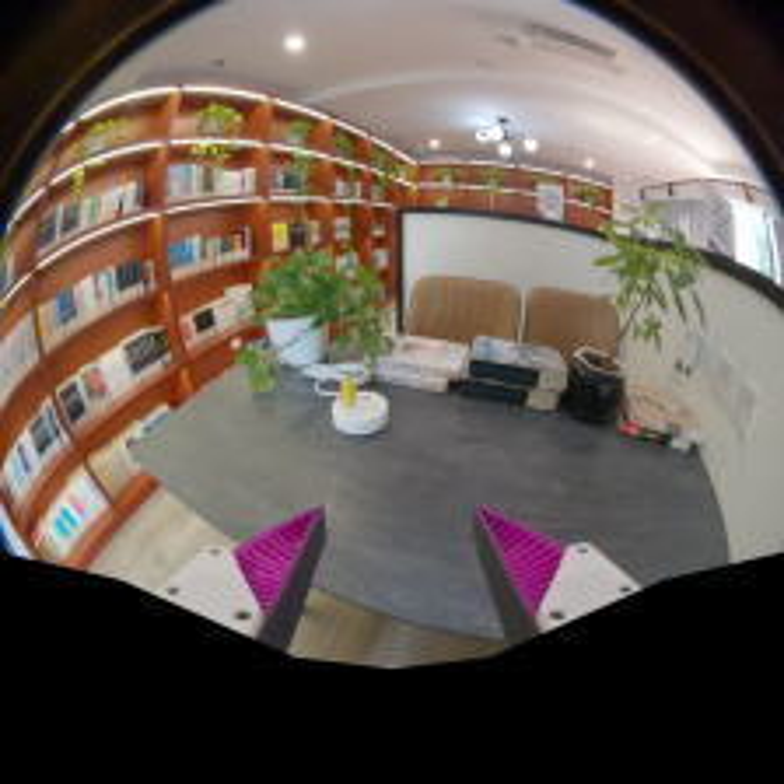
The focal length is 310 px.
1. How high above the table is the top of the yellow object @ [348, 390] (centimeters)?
The top of the yellow object @ [348, 390] is 7.2 centimetres above the table.
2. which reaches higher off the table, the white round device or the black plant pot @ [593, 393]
Of the white round device and the black plant pot @ [593, 393], the black plant pot is taller.
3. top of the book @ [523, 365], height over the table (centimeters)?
The top of the book @ [523, 365] is 8.7 centimetres above the table.
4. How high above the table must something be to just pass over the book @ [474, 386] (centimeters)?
Measured up from the table, the highest point of the book @ [474, 386] is at 4.1 centimetres.
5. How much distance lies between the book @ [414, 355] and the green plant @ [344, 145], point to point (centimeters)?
The book @ [414, 355] and the green plant @ [344, 145] are 279.0 centimetres apart.
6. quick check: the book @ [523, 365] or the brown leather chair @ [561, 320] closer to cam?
In the depth comparison of the book @ [523, 365] and the brown leather chair @ [561, 320], the closer one is the book.
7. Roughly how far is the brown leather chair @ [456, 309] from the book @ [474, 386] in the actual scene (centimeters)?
The estimated distance from the book @ [474, 386] to the brown leather chair @ [456, 309] is 55.7 centimetres.
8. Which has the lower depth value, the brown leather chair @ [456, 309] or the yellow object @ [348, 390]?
Between the brown leather chair @ [456, 309] and the yellow object @ [348, 390], the one more in the foreground is the yellow object.
